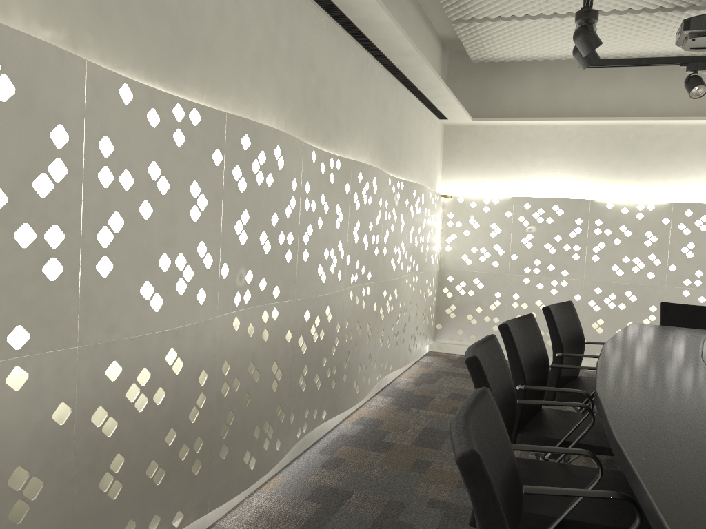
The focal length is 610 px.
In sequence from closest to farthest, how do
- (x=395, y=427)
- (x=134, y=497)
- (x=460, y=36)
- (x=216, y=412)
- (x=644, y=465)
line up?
(x=644, y=465)
(x=134, y=497)
(x=216, y=412)
(x=395, y=427)
(x=460, y=36)

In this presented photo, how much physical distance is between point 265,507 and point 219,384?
60 cm

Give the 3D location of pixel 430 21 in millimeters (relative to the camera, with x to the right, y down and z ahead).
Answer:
(589, -1846, 4643)

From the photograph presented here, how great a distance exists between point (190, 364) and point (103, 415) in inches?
11.8

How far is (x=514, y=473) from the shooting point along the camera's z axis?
3.99 ft

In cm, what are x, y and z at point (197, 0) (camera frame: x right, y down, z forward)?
(-47, -80, 184)

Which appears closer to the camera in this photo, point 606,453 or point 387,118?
point 606,453

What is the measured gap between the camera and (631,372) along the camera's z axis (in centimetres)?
197

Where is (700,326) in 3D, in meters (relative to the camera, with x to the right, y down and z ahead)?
(1.90, 0.34, 3.35)

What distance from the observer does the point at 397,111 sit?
3.97 m

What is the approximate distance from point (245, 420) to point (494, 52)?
3.72 m

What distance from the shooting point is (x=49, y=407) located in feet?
4.43

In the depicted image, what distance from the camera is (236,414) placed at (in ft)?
6.98

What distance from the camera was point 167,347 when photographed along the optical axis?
1700 millimetres

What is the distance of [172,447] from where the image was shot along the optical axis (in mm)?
1790

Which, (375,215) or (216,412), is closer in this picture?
(216,412)

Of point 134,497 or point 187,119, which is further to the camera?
point 187,119

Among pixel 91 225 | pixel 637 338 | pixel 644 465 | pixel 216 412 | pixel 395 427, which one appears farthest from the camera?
pixel 395 427

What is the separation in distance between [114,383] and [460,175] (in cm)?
430

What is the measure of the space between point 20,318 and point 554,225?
442cm

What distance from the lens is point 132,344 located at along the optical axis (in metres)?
1.56

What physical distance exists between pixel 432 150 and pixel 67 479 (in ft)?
13.5

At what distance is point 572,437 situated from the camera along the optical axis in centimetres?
214
